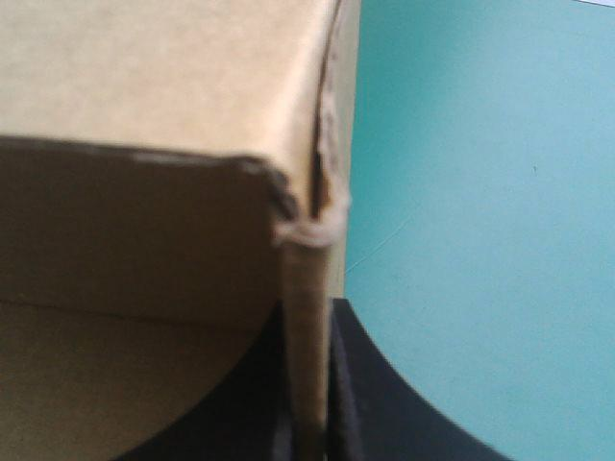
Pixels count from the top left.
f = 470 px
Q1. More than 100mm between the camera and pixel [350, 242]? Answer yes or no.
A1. yes

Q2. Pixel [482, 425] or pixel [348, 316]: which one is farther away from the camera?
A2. pixel [482, 425]

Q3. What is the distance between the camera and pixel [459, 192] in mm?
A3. 286mm

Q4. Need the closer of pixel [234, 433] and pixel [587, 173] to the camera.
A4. pixel [234, 433]

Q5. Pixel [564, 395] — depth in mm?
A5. 213mm

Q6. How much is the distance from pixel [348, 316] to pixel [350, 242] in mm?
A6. 163mm

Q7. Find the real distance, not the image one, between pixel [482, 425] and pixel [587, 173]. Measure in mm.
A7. 169mm

